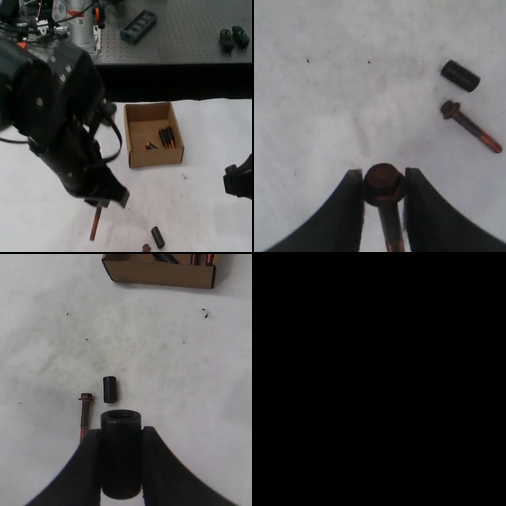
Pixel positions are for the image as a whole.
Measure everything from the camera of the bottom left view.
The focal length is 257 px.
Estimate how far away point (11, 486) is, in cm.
36.8
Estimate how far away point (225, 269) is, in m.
0.36
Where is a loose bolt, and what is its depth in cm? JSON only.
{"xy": [85, 414], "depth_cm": 36.0}
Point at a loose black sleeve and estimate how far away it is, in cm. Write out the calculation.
Location: (108, 390)
Endpoints: (110, 376), (110, 403)
Size in the image = 403 - 376 = 27 px
Real size ≈ 3.6 cm
Depth = focal length * real size / size in the image = 257 * 3.6 / 27 = 34.3 cm
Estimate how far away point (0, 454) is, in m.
0.39
